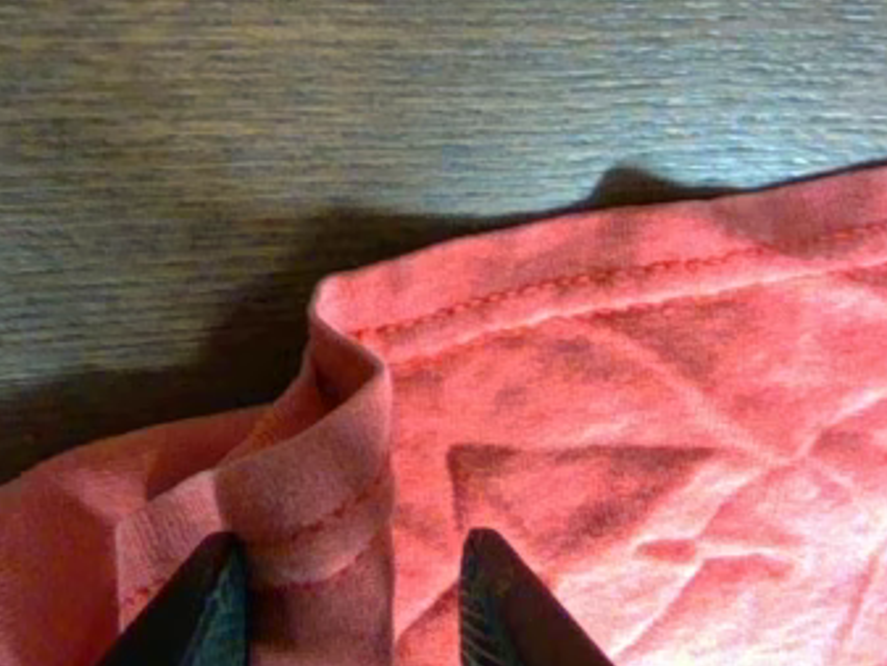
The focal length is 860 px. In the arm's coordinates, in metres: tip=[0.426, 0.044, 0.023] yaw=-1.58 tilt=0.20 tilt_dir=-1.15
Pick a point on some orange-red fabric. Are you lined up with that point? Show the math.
Orange-red fabric: at (806, 406)
Spot straight below the gripper: (352, 575)
Gap right in the picture ~ 0.074 m
Gap up in the picture ~ 0.002 m
Picture right, in the arm's axes = (cos(yaw), sin(yaw)) = (cos(-1.58), sin(-1.58)) = (-0.009, -1.000)
Picture up, in the arm's axes = (-sin(yaw), cos(yaw)) = (1.000, -0.009)
Move = gap right * picture right + gap up * picture up = 0.074 * (-0.009, -1.000) + 0.002 * (1.000, -0.009) = (0.001, -0.074) m
Target = tip + move = (0.426, 0.044) + (0.001, -0.074) = (0.427, -0.030) m
Distance to move = sqrt(0.001**2 + (-0.074)**2) = 0.074 m
Lined up (within 0.02 m)? 0.074 >= 0.02, so no
